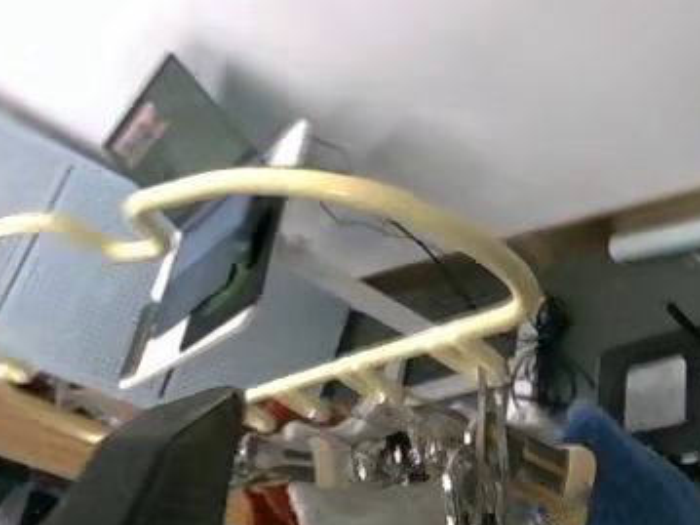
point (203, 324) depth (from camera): 1.18m
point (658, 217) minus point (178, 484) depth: 1.19m
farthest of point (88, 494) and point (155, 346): Point (155, 346)
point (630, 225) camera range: 1.32m
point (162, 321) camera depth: 1.36m
